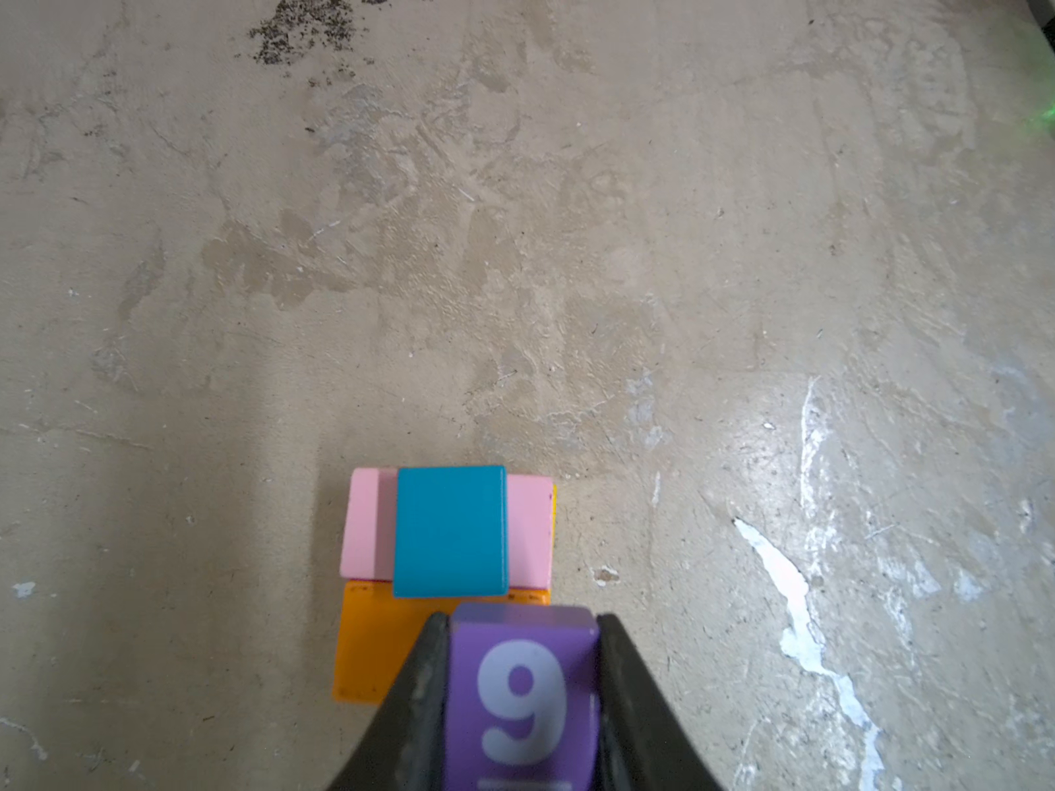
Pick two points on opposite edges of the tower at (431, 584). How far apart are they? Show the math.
Actual size ~ 5.8 cm
Edge pixels: (345, 579), (549, 592)
Apparent size = sqrt((549 - 345)**2 + (592 - 579)**2) = 204 px
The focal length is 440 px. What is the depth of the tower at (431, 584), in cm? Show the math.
Depth = focal length * actual size / apparent size = 440 * 5.8 / 204 = 12.5 cm
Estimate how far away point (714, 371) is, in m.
0.182
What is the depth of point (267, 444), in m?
0.183
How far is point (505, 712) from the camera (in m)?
0.084
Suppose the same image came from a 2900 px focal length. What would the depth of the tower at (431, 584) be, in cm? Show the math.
Depth = focal length * actual size / apparent size = 2900 * 5.8 / 204 = 82.5 cm
